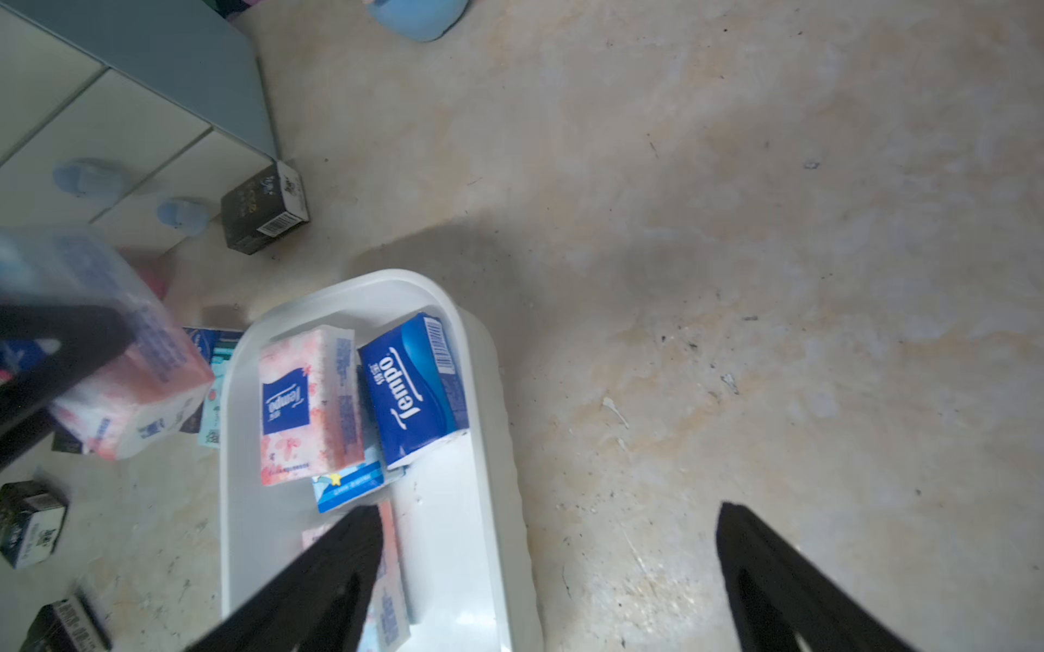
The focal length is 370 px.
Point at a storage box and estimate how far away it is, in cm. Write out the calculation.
Pixel: (262, 209)
Opposite edges: (224, 232), (302, 185)
Apparent size = √((302 - 224)² + (232 - 185)²) = 91 px
Physical size ≈ 7.1 cm
Depth = focal length × physical size / apparent size = 370 × 7.1 / 91 = 28.9 cm
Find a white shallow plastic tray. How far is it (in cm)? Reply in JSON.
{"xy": [454, 499], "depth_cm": 23.3}
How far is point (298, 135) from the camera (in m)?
0.322
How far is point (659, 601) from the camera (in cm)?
19.5
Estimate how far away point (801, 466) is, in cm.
18.5
